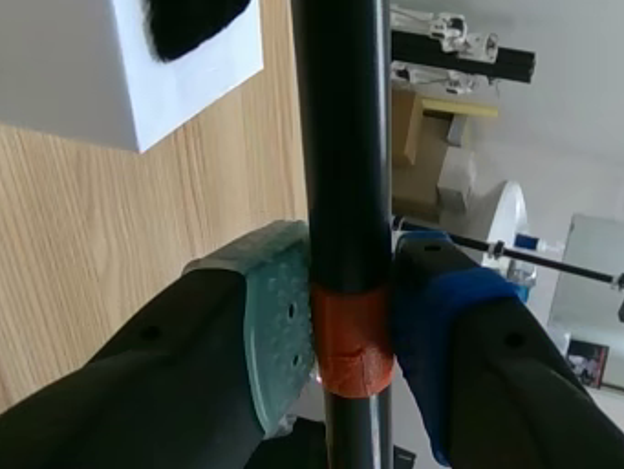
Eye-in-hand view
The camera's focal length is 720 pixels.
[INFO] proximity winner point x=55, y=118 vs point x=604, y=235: Point x=55, y=118
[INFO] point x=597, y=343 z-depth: 2.42 m
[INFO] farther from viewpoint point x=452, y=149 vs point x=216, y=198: Point x=452, y=149
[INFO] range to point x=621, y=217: 2.46 m
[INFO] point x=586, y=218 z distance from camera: 2.51 m
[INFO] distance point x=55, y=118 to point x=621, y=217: 2.47 m
